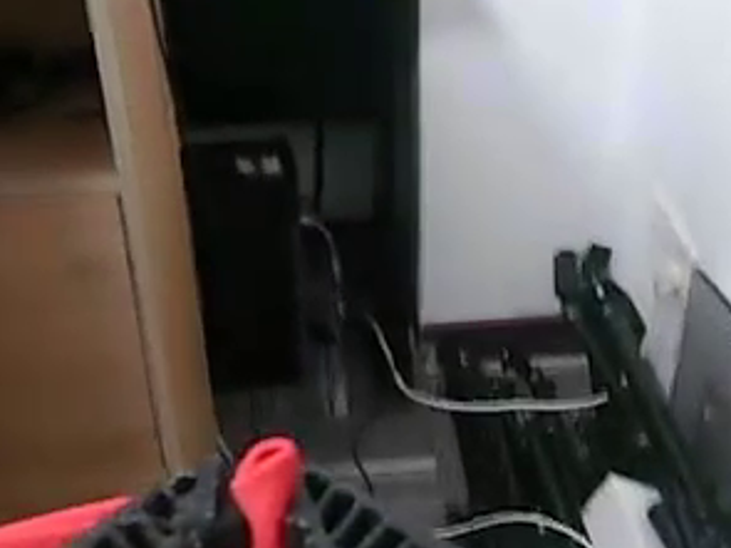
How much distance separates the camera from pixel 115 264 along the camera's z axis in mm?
1012

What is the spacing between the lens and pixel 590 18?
4.005 feet

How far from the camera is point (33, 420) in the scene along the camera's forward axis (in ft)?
3.551

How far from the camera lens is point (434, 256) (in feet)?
4.740

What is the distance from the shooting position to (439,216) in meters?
1.412

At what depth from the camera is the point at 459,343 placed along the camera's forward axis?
1495 millimetres

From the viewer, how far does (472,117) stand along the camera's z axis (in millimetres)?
1329

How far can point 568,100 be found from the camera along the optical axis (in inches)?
50.43
